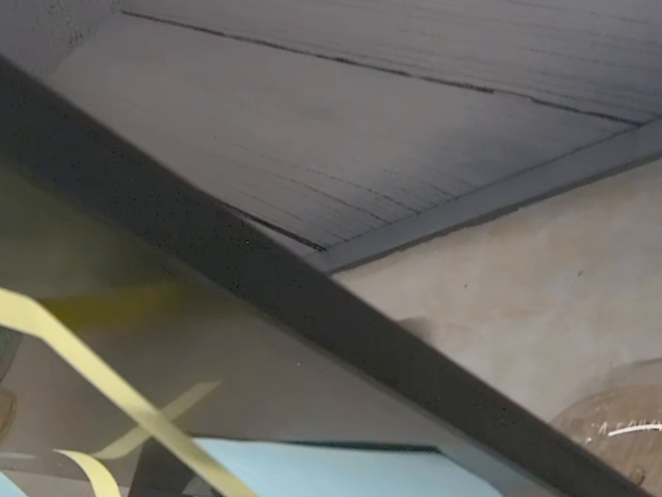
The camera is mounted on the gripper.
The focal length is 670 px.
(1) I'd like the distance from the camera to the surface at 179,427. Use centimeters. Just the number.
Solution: 14.3
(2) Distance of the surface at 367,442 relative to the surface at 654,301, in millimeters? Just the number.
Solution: 291
